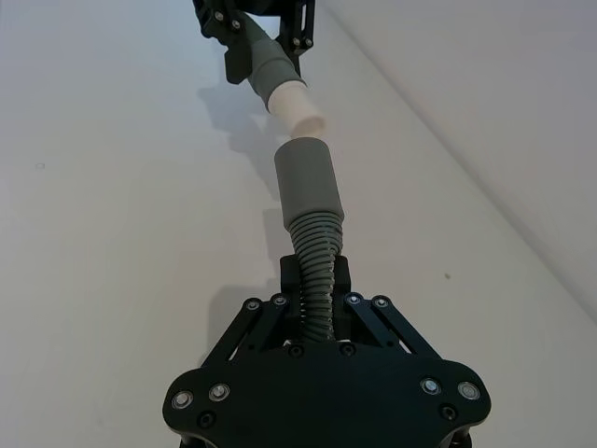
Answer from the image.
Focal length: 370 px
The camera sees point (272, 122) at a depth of 14.5 in.
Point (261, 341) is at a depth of 5.2 in.
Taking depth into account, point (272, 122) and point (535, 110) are 13.1 in apart.
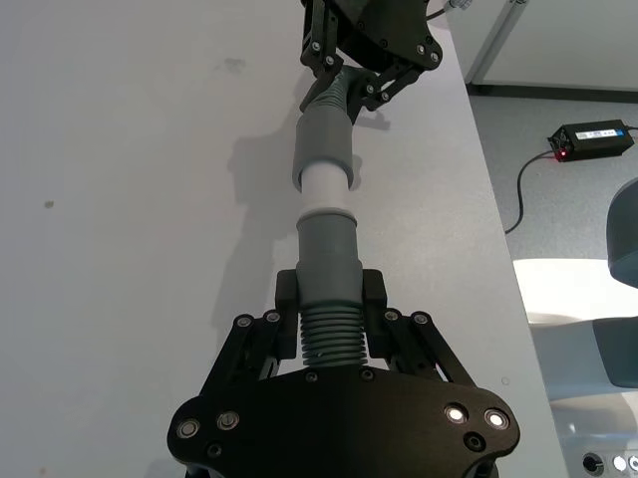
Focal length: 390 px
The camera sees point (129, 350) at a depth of 9.3 in.
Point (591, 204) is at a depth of 50.4 in.
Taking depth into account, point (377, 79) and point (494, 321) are 6.8 in apart.
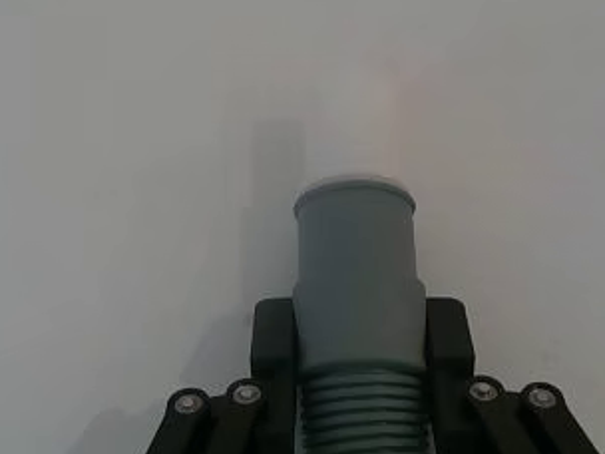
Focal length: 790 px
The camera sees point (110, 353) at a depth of 7.0 in.
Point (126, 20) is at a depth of 8.8 in.
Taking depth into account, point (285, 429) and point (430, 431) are 1.2 in apart.
